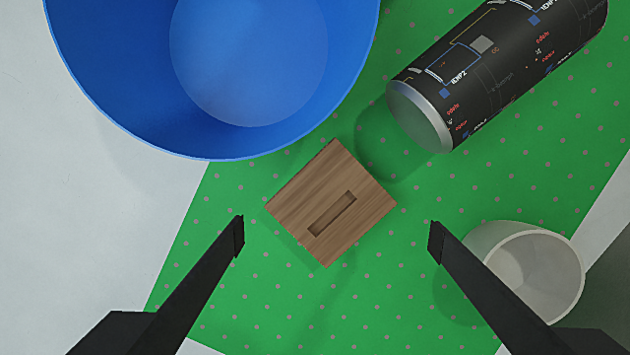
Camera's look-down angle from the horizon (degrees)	82 degrees
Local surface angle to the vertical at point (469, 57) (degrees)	65 degrees
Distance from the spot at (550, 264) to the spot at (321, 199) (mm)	203 millimeters
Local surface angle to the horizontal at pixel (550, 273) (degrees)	83 degrees
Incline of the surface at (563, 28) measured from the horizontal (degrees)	13 degrees
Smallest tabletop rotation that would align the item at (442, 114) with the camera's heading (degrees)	50 degrees
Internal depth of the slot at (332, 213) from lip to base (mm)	7 millimeters
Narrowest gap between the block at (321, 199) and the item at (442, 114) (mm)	44 millimeters
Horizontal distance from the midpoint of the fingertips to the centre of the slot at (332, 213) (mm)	3 millimeters
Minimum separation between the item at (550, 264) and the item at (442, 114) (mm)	77 millimeters
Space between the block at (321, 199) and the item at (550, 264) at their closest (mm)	73 millimeters
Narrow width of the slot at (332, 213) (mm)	10 millimeters
